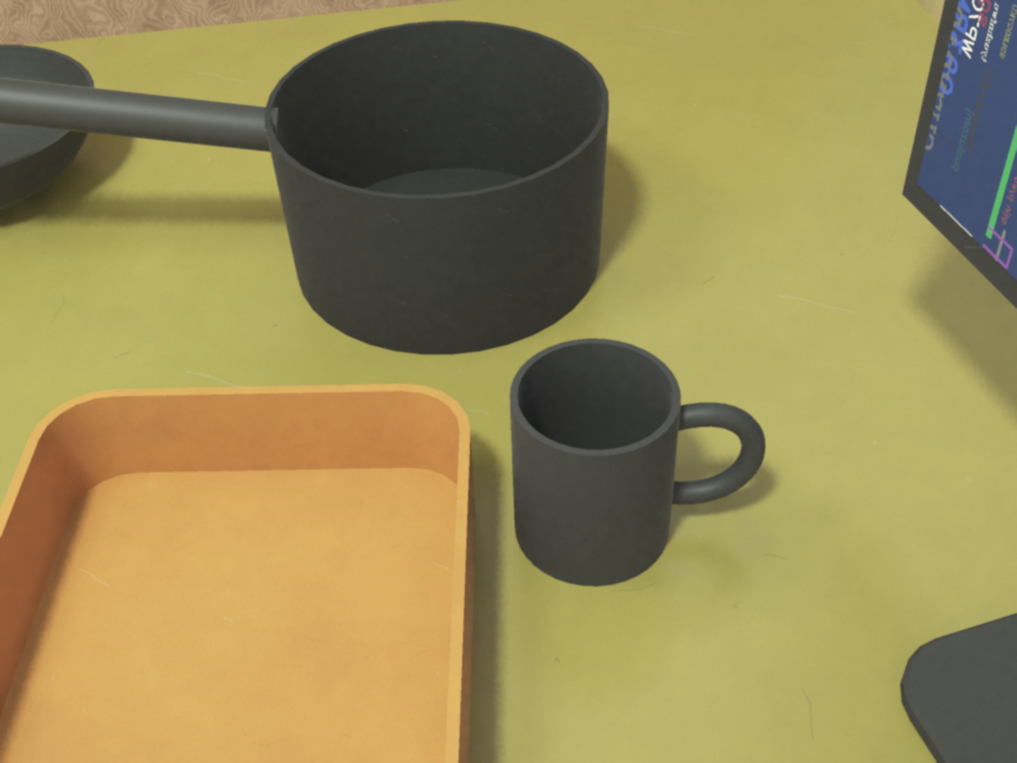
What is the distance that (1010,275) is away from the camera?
0.477m

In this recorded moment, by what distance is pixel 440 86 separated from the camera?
706 millimetres

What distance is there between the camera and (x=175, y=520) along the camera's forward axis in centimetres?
54.5

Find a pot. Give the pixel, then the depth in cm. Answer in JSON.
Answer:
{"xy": [407, 142], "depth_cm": 72.5}

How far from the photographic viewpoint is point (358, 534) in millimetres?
537

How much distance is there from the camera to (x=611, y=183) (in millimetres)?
732

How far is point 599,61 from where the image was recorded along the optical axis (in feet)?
2.750

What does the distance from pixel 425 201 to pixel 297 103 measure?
137 mm

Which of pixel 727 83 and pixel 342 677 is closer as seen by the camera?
pixel 342 677

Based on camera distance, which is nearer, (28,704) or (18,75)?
(28,704)

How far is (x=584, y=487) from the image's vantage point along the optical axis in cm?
47.6

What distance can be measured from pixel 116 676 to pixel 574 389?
0.705 feet

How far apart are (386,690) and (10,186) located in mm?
380

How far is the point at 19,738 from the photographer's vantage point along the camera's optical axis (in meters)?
0.468

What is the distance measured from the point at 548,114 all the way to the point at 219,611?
0.333 meters

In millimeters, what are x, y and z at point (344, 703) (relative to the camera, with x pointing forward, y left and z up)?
(475, 62, -122)

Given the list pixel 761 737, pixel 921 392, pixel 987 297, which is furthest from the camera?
pixel 987 297

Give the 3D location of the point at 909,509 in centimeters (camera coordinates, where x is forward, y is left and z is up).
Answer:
(54.2, -17.3, -5.5)
